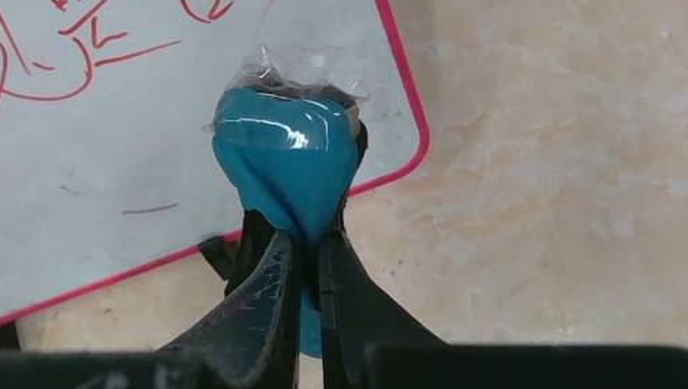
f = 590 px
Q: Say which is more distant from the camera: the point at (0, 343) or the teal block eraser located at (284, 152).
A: The point at (0, 343) is further away.
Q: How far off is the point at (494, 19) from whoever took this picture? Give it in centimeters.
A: Roughly 36.9 cm.
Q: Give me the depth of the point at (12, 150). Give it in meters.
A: The camera is 0.279 m from the point at (12, 150).
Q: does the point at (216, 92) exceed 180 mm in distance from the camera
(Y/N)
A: Y
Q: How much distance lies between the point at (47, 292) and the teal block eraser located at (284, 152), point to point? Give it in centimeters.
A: About 27.7 cm apart.
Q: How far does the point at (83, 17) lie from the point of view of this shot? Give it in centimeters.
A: Somewhere near 24.4 cm.
